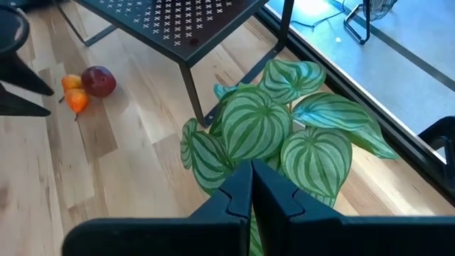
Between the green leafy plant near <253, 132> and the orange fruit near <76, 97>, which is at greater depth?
I'd go with the orange fruit.
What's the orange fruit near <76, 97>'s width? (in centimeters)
3.3 cm or so.
